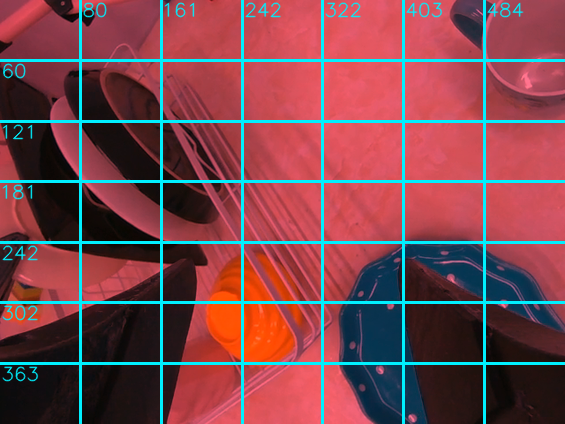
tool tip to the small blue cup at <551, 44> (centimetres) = 31
